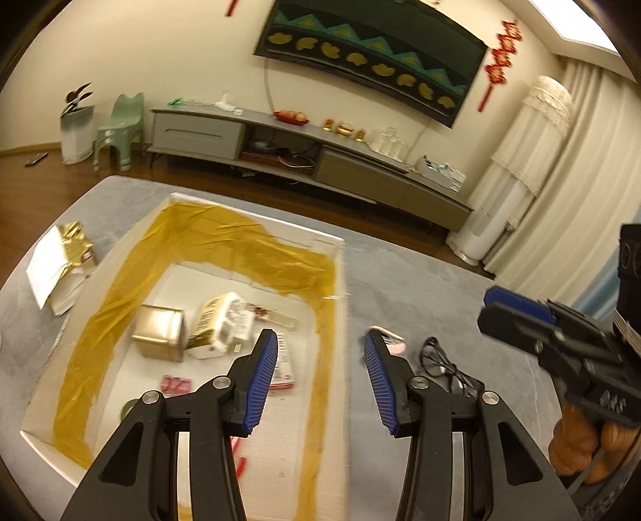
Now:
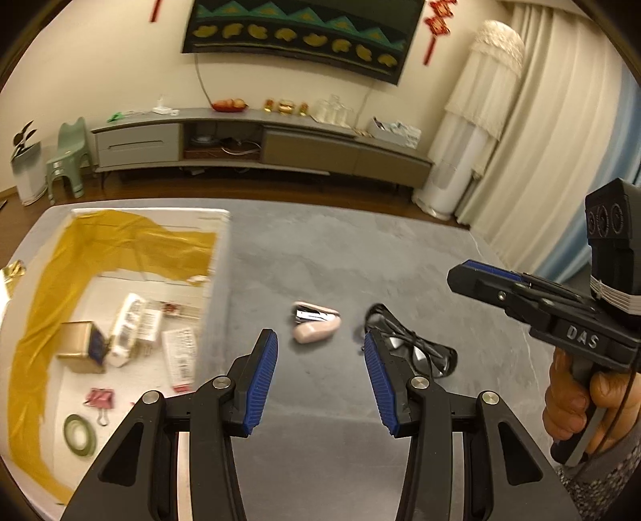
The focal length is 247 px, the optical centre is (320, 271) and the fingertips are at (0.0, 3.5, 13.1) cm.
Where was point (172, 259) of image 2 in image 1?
[270, 268]
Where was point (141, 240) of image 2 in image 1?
[244, 242]
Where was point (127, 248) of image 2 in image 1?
[226, 246]
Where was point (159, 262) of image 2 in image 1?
[254, 267]
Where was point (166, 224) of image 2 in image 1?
[279, 236]
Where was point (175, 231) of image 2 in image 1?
[285, 244]
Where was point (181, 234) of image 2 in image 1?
[290, 248]
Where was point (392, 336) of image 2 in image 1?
[440, 365]
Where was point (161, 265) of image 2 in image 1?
[254, 270]
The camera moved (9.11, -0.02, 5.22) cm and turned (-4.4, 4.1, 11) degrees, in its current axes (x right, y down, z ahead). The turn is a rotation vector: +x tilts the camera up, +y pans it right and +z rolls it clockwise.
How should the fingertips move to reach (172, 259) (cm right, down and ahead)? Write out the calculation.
In image 1: (270, 268)
Lens distortion: too large to triangulate
Estimated depth ≈ 26.5 cm
Right of the camera ≈ -18.3 cm
Down from the camera ≈ -1.5 cm
From the fingertips = (right, down, depth) - fingertips = (-18.3, -1.5, 26.5) - (0.0, 3.5, 13.1) = (-18.3, -5.0, 13.4) cm
If I closed now, would that point be between the fingertips? no
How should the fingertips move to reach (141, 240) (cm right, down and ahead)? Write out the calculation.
In image 1: (244, 242)
Lens distortion: too large to triangulate
Estimated depth ≈ 23.4 cm
Right of the camera ≈ -21.2 cm
Down from the camera ≈ -3.7 cm
From the fingertips = (right, down, depth) - fingertips = (-21.2, -3.7, 23.4) - (0.0, 3.5, 13.1) = (-21.2, -7.2, 10.3) cm
If I closed now, would that point be between the fingertips? no
